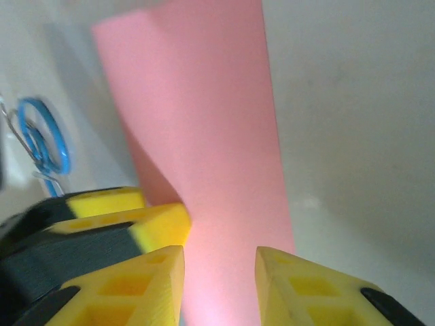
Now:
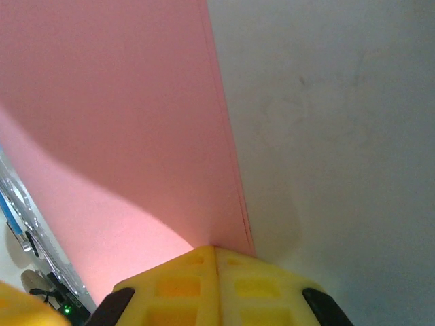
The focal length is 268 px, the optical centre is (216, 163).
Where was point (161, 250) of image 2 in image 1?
[213, 226]
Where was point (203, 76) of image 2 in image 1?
[251, 84]
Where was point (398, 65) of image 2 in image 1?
[354, 65]
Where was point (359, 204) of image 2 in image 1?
[347, 150]
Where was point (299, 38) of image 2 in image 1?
[304, 57]
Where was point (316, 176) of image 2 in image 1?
[321, 136]
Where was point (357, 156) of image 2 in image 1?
[342, 119]
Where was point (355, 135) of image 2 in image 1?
[339, 106]
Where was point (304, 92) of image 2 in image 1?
[310, 85]
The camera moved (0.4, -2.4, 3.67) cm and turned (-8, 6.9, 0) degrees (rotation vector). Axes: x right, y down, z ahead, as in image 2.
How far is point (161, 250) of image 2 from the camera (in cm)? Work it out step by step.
In image 1: (213, 226)
Lens distortion: small
Corrected for the turn = (213, 226) rotated by (8, -6.9, 0) degrees = (181, 188)
Shift in y = 188 − 250 = -62 px
Pixels from centre = 188 − 163 = 25 px
Depth = (focal length × move down − pixels from centre × move ahead) ÷ shift = (268 × (-2.4) − 25 × 3.67) ÷ (-62) = (-643.2 − 91.75) ÷ (-62) = -734.95 ÷ (-62) = 11.9 cm
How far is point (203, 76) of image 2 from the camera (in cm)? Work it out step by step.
In image 1: (251, 84)
Lens distortion: small
Corrected for the turn = (251, 84) rotated by (8, -6.9, 0) degrees = (219, 42)
Shift in y = 42 − 76 = -34 px
Pixels from centre = 42 − 163 = -121 px
Depth = (focal length × move down − pixels from centre × move ahead) ÷ shift = (268 × (-2.4) − (-121) × 3.67) ÷ (-34) = (-643.2 − (-444.07)) ÷ (-34) = -199.13 ÷ (-34) = 5.9 cm
